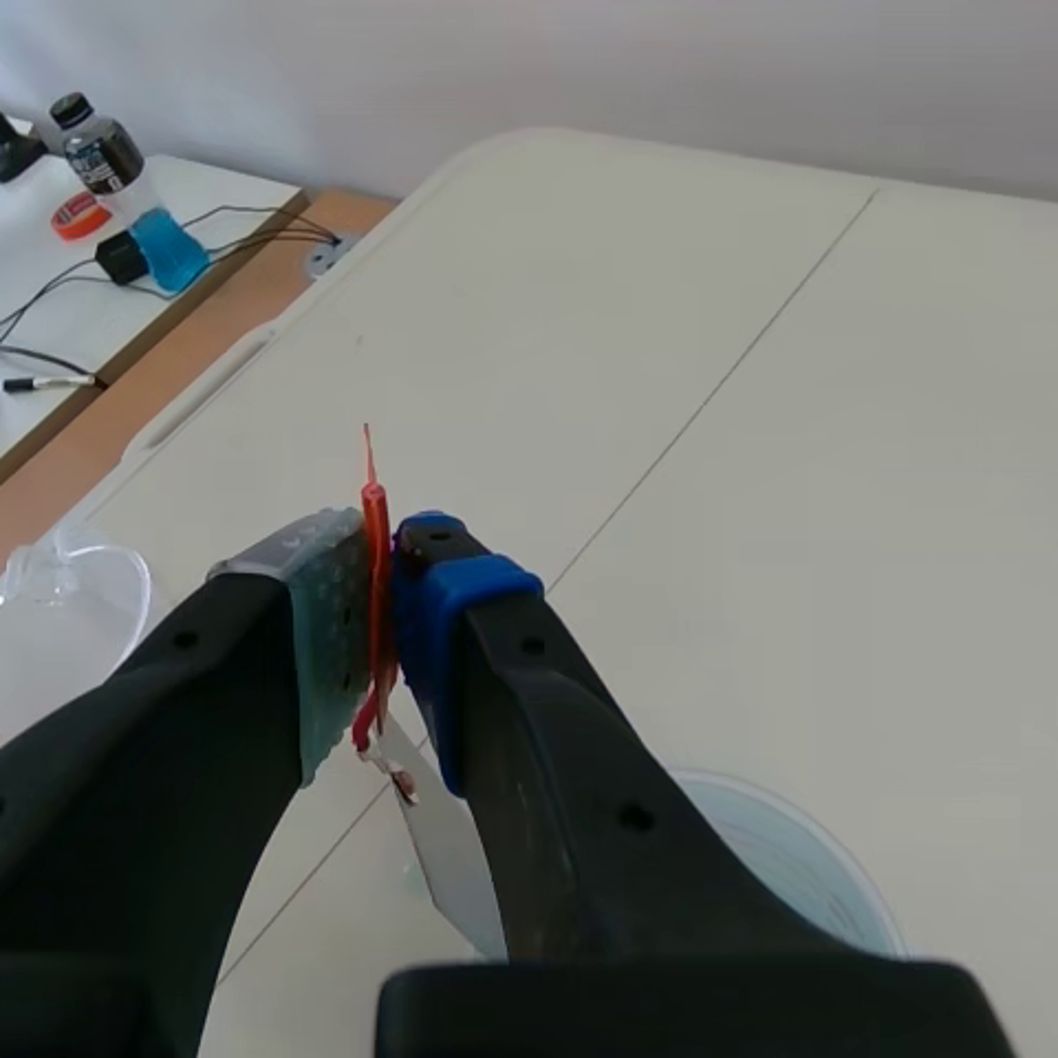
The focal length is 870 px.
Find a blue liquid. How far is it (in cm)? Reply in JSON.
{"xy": [175, 254], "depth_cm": 100.6}
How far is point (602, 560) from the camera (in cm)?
35.3
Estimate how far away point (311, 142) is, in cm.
102.3
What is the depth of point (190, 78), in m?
1.088
